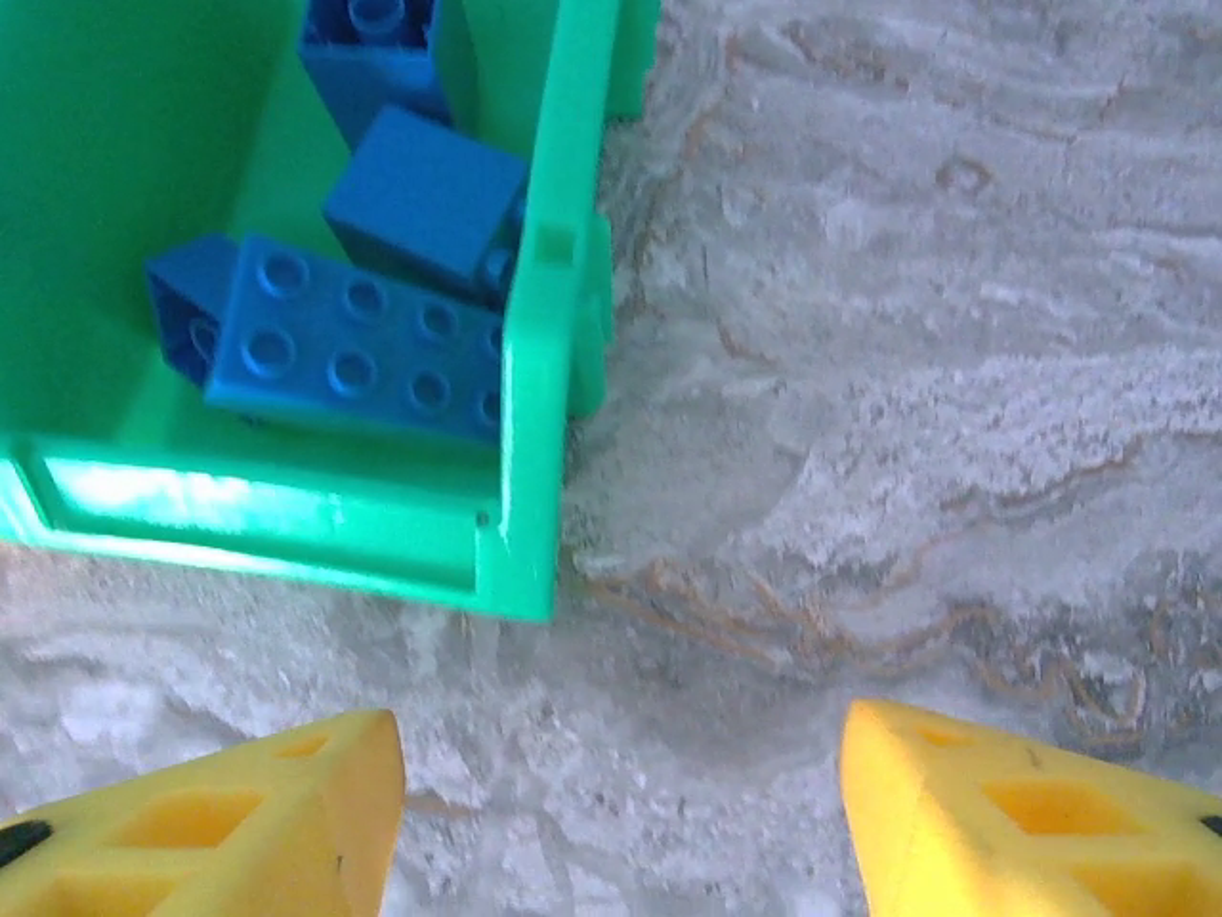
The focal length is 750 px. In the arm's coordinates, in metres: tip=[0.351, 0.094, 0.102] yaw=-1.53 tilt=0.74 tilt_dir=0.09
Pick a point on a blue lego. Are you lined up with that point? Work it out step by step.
Blue lego: at (333, 344)
Spot straight below the gripper: (639, 716)
Offset right in the image ≈ -0.058 m
Offset up in the image ≈ 0.073 m
Image right, in the arm's axes = (cos(yaw), sin(yaw)) = (cos(-1.53), sin(-1.53)) = (0.041, -0.999)
Image up, in the arm's axes = (-sin(yaw), cos(yaw)) = (0.999, 0.041)
Move = offset right × image right + offset up × image up = -0.058 × (0.041, -0.999) + 0.073 × (0.999, 0.041) = (0.071, 0.061) m
Target = tip + move = (0.351, 0.094) + (0.071, 0.061) = (0.422, 0.155) m
Distance to move = √(0.071² + 0.061²) = 0.094 m
Lined up (within 0.02 m)? 0.094 ≥ 0.02, so no
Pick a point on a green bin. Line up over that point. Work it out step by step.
Green bin: at (167, 123)
Spot straight below the gripper: (639, 716)
Offset right in the image ≈ -0.104 m
Offset up in the image ≈ 0.133 m
Image right, in the arm's axes = (cos(yaw), sin(yaw)) = (cos(-1.53), sin(-1.53)) = (0.041, -0.999)
Image up, in the arm's axes = (-sin(yaw), cos(yaw)) = (0.999, 0.041)
Move = offset right × image right + offset up × image up = -0.104 × (0.041, -0.999) + 0.133 × (0.999, 0.041) = (0.129, 0.109) m
Target = tip + move = (0.351, 0.094) + (0.129, 0.109) = (0.480, 0.203) m
Distance to move = √(0.129² + 0.109²) = 0.169 m
Lined up already (within 0.02 m)? 0.169 ≥ 0.02, so no
